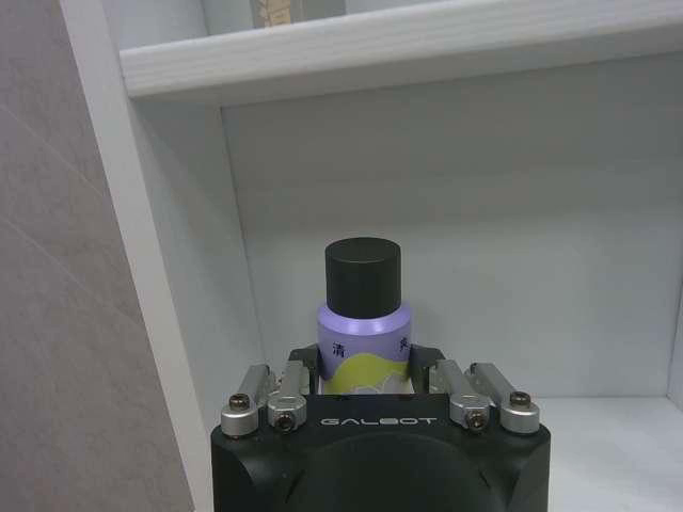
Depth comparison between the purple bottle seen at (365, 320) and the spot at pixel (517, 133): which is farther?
The more distant is the spot at pixel (517, 133).

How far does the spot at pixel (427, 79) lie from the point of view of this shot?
Estimated at 21.9 cm.

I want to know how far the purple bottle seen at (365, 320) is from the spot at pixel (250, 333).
Somewhere around 10.3 cm.

